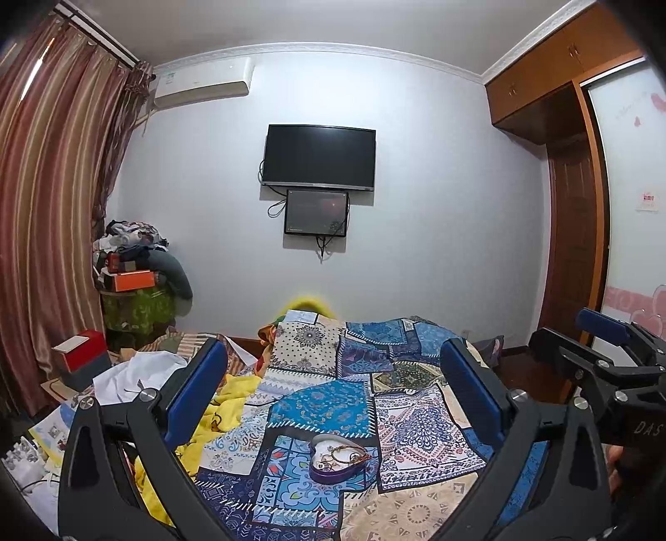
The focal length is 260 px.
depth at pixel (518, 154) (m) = 1.7
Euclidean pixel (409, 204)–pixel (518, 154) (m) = 1.3
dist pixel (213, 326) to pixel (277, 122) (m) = 1.6
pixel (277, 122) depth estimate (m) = 1.6
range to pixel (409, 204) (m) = 1.7
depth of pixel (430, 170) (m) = 1.7
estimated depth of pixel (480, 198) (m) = 1.7
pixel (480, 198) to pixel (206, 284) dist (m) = 2.2
